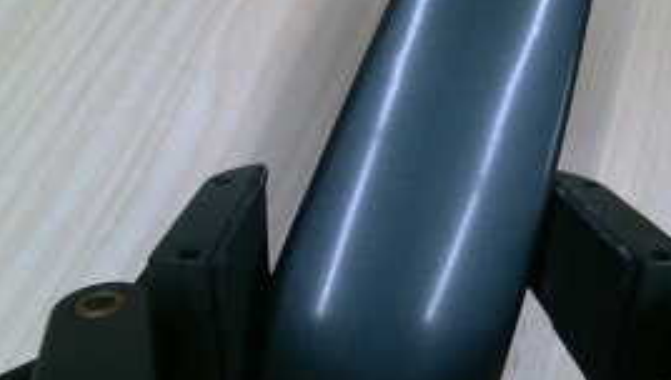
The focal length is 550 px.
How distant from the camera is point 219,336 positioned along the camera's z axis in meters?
0.077

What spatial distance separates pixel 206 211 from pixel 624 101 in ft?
0.525

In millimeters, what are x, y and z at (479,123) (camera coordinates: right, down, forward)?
(26, -12, 96)

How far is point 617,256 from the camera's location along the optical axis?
75 millimetres

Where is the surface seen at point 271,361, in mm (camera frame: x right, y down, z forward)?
(-10, 28, 88)

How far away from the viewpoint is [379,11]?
0.195 m

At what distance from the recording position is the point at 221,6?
19.2 centimetres

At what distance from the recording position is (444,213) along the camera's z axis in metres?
0.092

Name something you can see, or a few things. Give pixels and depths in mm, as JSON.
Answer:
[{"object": "black stapler", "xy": [436, 198], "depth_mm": 93}]

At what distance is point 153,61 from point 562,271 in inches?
5.71

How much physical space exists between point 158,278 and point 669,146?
0.176 m

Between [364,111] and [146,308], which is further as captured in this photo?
[364,111]

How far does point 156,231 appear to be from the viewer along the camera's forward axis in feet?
0.525

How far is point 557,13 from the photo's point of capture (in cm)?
10.4

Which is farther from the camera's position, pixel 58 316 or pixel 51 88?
pixel 51 88

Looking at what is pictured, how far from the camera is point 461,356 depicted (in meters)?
0.086

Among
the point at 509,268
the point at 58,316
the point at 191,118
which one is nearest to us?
the point at 58,316

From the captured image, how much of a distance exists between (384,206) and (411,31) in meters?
0.035
